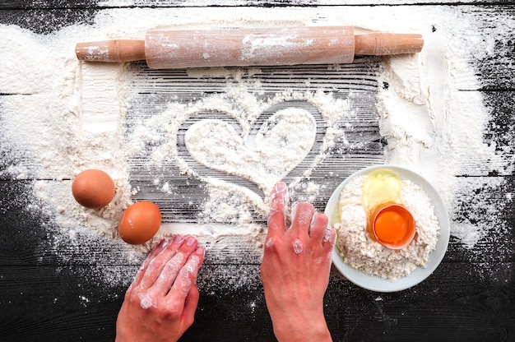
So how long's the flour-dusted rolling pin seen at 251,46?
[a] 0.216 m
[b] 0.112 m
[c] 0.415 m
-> c
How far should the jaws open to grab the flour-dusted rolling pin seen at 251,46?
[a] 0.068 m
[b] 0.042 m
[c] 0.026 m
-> b
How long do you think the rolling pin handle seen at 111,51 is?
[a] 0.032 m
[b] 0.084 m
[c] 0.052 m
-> b
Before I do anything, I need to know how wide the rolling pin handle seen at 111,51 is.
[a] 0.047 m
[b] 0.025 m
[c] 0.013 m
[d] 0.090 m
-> b
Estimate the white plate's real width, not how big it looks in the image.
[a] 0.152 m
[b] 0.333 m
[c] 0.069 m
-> a
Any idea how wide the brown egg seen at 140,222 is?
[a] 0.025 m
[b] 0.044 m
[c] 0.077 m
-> b
